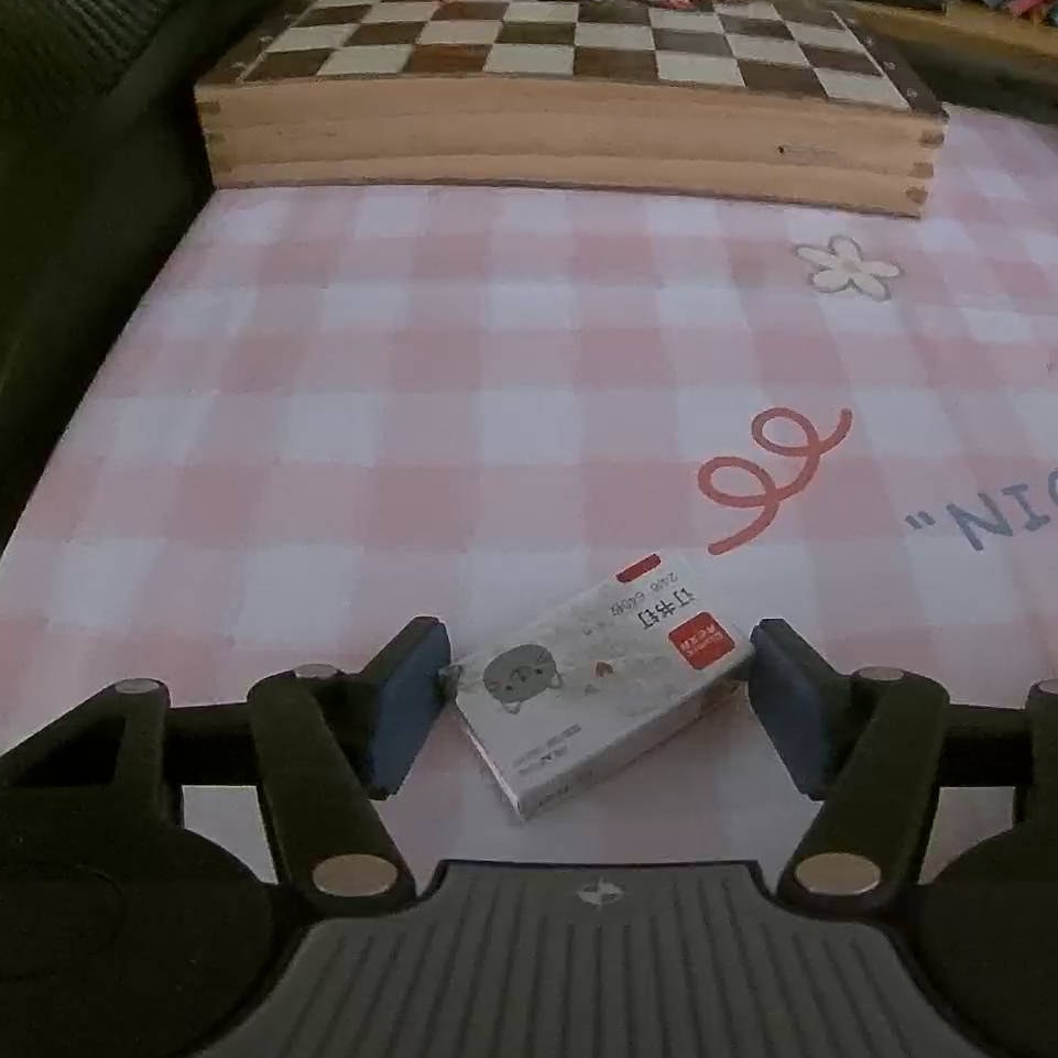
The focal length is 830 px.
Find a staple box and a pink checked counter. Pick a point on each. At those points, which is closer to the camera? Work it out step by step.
Staple box: at (604, 690), depth ~ 14.6 cm
Pink checked counter: at (516, 371), depth ~ 23.0 cm
Comparison: 14.6 < 23.0
Closer: staple box
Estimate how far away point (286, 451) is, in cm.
20.4
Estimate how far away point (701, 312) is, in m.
0.252
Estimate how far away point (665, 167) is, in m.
0.288
